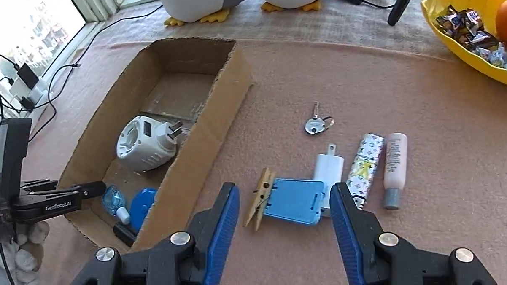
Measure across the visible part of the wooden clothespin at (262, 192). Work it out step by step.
Real size ≈ 5.4 cm
Opposite edges: (252, 221), (271, 169)
Size in pixels = √((271 − 252)² + (221 − 169)²) = 55 px
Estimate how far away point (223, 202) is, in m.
0.098
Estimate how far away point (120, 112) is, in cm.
31.4
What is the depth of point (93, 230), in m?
0.206
